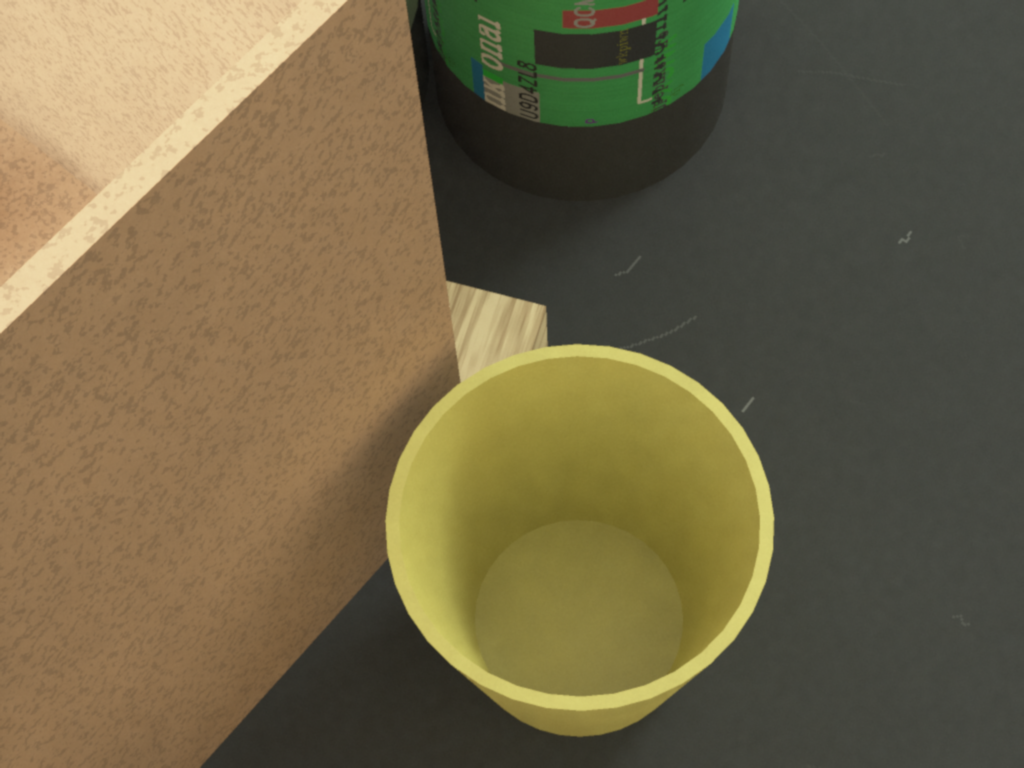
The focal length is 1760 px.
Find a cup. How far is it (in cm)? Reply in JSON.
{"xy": [579, 533], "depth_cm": 46.8}
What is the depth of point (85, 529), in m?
0.316
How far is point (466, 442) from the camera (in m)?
0.417
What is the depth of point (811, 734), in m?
0.448
